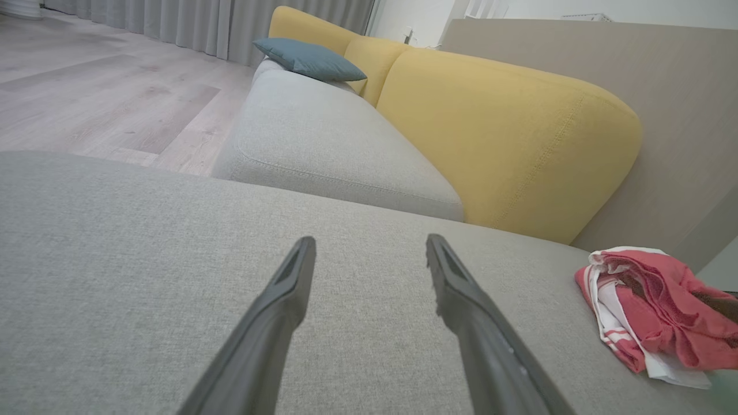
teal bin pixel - Teal bin not found
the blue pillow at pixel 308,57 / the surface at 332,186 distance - 120.5 centimetres
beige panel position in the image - 663,69
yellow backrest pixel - 507,132
